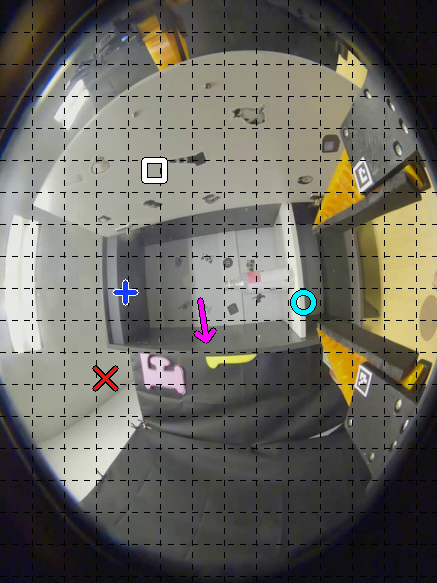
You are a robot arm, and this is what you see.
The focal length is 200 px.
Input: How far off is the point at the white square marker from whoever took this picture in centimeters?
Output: 27.1 cm
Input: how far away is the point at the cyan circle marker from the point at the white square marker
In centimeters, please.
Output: 48.4 cm
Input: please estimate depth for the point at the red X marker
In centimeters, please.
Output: 212.5 cm
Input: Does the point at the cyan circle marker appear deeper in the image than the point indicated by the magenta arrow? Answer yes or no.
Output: No
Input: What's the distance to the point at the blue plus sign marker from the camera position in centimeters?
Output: 63.2 cm
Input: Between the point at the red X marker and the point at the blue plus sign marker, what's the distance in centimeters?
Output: 243.1 cm
